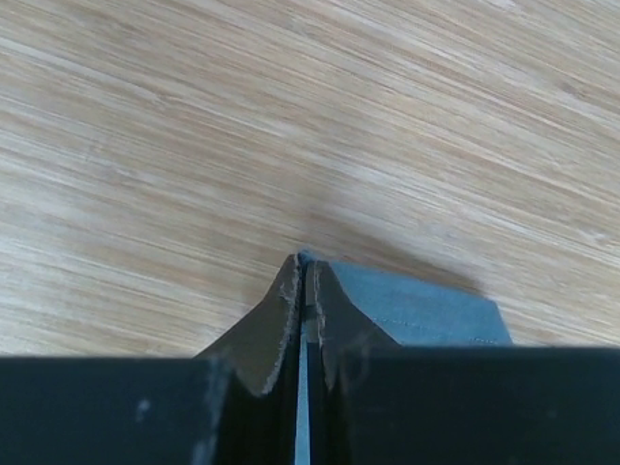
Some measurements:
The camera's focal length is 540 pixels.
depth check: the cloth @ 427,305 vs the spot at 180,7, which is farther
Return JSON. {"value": "cloth @ 427,305"}
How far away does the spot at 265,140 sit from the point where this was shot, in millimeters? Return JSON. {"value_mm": 184}
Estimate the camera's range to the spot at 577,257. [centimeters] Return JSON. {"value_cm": 21.5}
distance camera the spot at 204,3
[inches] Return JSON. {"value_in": 6.7}
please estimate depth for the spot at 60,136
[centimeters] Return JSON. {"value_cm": 17.3}
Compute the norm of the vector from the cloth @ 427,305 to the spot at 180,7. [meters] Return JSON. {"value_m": 0.136}
